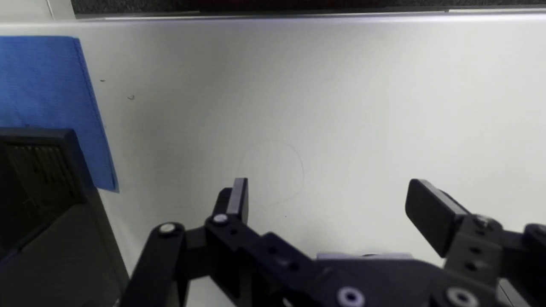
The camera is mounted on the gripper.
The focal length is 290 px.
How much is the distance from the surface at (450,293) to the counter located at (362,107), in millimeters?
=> 249 millimeters
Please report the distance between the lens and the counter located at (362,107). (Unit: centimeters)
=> 29.9 centimeters
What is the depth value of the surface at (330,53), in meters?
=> 0.282 meters
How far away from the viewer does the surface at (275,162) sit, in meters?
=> 0.344 meters
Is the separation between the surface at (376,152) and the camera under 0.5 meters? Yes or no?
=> yes
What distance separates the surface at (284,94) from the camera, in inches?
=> 12.1 inches
